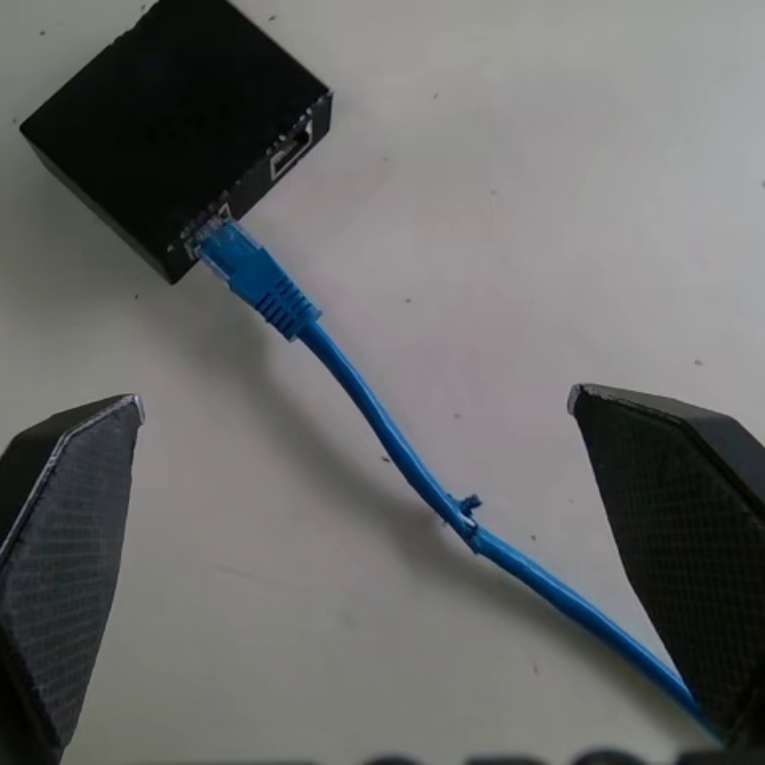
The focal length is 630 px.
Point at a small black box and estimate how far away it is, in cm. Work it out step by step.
Location: (182, 123)
Edge pixels: (92, 208), (268, 37)
Apparent size = sqrt((268 - 92)^2 + (208 - 37)^2) = 245 px
Real size ≈ 6.3 cm
Depth = focal length * real size / apparent size = 630 * 6.3 / 245 = 16.2 cm
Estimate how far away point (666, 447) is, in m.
0.077
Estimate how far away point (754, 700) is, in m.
0.064
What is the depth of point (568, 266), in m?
0.167
